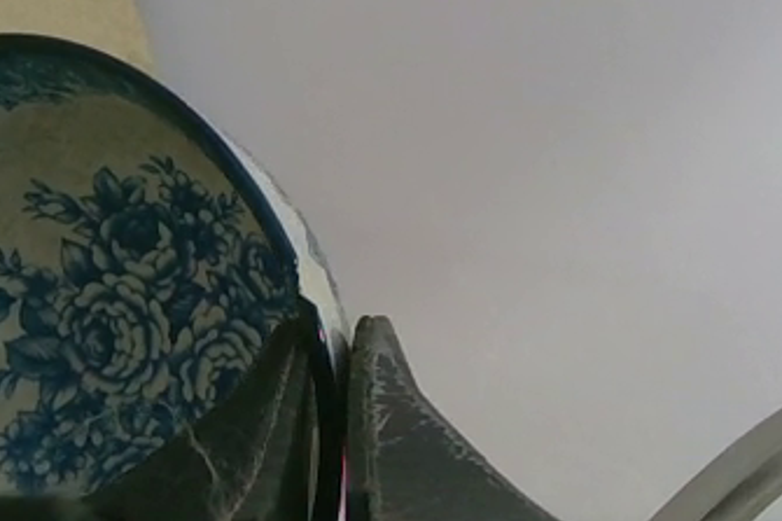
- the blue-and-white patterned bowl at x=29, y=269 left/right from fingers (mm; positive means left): +59
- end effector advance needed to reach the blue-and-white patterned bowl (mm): 23
